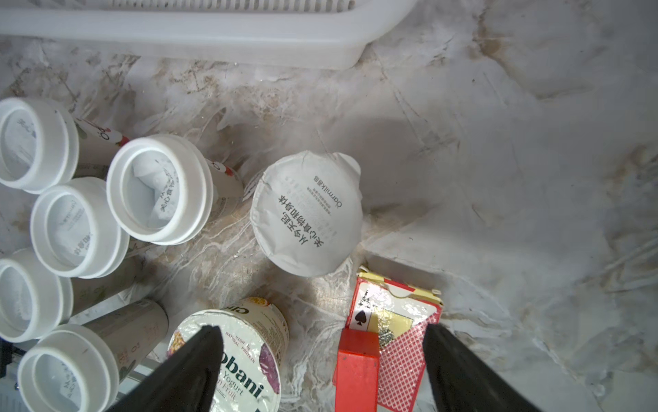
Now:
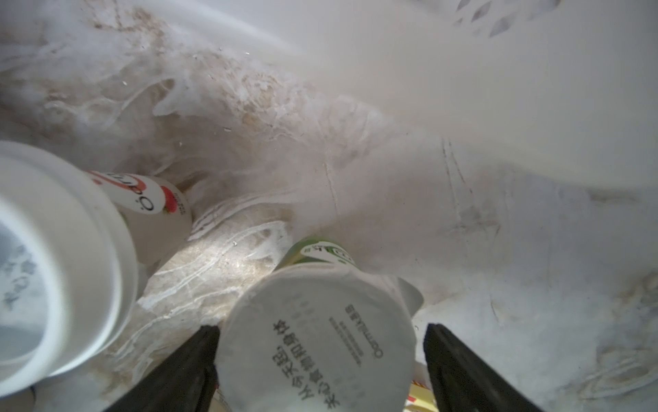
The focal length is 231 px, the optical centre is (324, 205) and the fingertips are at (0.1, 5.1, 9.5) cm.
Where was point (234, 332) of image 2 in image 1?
[259, 208]
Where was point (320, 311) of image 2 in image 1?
[301, 184]
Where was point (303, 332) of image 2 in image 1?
[295, 200]
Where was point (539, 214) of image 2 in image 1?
[492, 123]
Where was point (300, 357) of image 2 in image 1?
[296, 217]
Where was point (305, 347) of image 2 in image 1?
[298, 210]
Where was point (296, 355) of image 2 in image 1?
[293, 216]
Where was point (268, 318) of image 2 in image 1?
[275, 195]
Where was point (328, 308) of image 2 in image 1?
[305, 181]
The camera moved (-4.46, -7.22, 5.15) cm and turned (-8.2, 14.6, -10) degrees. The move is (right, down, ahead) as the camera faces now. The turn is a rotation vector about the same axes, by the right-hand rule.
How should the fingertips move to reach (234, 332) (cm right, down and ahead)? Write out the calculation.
In image 1: (259, 208)
Lens distortion: small
Corrected for the turn = (259, 208) rotated by (8.2, -14.6, 10) degrees = (191, 155)
Disparity in y = 155 - 332 = -177 px
Pixels from centre = 155 - 205 = -50 px
Depth = (focal length * move down - pixels from centre * move ahead) / disparity = (231 * (-7.22) - (-50) * 5.15) / (-177) = (-1667.82 - (-257.5)) / (-177) = -1410.32 / (-177) = 8.0 cm
Right of the camera: about -3.1 cm
Down from the camera: about 4.1 cm
Offset = (right, down, depth) - fingertips = (-3.1, 4.1, 8.0) - (0.1, 5.1, 9.5) = (-3.2, -1.0, -1.5) cm
Between the fingers? maybe
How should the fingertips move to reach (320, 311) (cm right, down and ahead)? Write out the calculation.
In image 1: (301, 184)
Lens distortion: small
Corrected for the turn = (301, 184) rotated by (8.2, -14.6, 10) degrees = (245, 138)
Disparity in y = 138 - 311 = -173 px
Pixels from centre = 138 - 205 = -67 px
Depth = (focal length * move down - pixels from centre * move ahead) / disparity = (231 * (-7.22) - (-67) * 5.15) / (-173) = (-1667.82 - (-345.05)) / (-173) = -1322.77 / (-173) = 7.6 cm
Right of the camera: about -0.1 cm
Down from the camera: about 3.3 cm
Offset = (right, down, depth) - fingertips = (-0.1, 3.3, 7.6) - (0.1, 5.1, 9.5) = (-0.2, -1.8, -1.9) cm
Between the fingers? no
